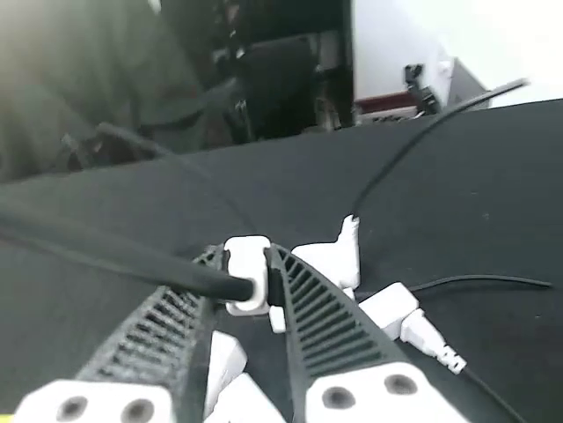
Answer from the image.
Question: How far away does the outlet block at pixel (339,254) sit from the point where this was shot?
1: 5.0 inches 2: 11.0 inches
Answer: 2

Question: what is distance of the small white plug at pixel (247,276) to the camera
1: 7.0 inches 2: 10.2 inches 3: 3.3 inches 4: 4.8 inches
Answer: 4

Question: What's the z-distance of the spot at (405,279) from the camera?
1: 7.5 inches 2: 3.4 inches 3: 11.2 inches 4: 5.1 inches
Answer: 3

